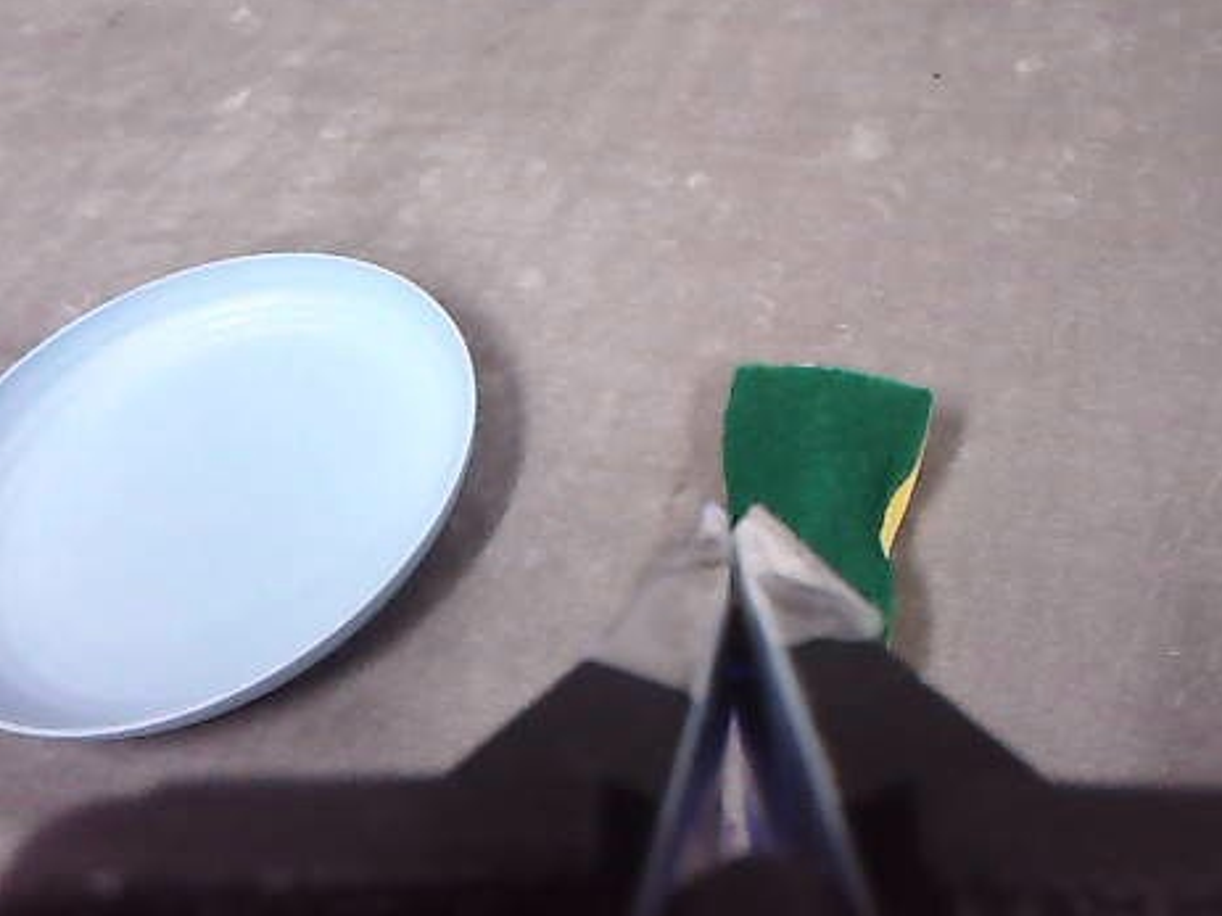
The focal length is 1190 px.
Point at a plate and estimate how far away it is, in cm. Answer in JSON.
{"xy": [215, 471], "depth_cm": 43.0}
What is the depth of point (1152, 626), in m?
0.353
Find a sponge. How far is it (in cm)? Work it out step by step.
Pixel: (824, 444)
Opposite edges: (728, 474), (907, 508)
Apparent span = sqrt((907 - 728)^2 + (508 - 474)^2) = 182 px
Physical span: about 5.7 cm
Distance = focal length * physical span / apparent span = 1190 * 5.7 / 182 = 37.3 cm
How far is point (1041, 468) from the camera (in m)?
0.395
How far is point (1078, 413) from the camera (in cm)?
40.8
